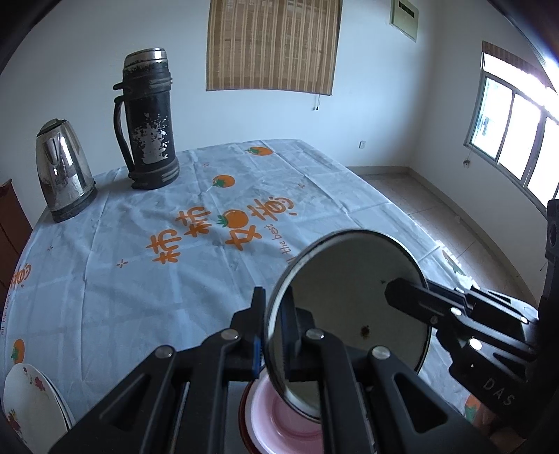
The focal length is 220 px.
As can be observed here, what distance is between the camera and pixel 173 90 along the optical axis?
1209 millimetres

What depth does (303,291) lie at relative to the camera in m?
0.12

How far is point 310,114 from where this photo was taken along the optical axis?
70.69 inches

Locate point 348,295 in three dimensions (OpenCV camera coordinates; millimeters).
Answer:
(49, 36, 129)

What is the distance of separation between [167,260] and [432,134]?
140.72 inches

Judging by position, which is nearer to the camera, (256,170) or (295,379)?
(295,379)

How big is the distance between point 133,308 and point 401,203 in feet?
8.62

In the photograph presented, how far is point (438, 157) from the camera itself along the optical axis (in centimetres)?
228.5

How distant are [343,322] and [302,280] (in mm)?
45

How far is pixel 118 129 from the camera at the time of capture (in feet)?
1.14

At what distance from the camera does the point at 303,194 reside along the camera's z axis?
46.5 cm

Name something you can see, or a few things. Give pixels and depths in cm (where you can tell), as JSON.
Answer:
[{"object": "table", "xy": [104, 279], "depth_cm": 25.3}, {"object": "red-rimmed pink bowl", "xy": [279, 419], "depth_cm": 12.6}, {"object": "enamel bowl", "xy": [349, 308], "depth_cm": 13.0}, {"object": "white floral plate", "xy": [27, 401]}]

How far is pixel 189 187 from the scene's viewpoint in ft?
1.49

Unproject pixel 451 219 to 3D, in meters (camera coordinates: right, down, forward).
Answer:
(2.347, -0.256, 2.085)

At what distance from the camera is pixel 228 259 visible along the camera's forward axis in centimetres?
31.2

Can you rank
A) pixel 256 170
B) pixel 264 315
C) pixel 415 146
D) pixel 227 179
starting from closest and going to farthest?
pixel 264 315 → pixel 227 179 → pixel 256 170 → pixel 415 146

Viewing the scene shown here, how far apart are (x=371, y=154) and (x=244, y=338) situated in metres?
2.90

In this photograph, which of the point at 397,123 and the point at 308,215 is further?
the point at 397,123
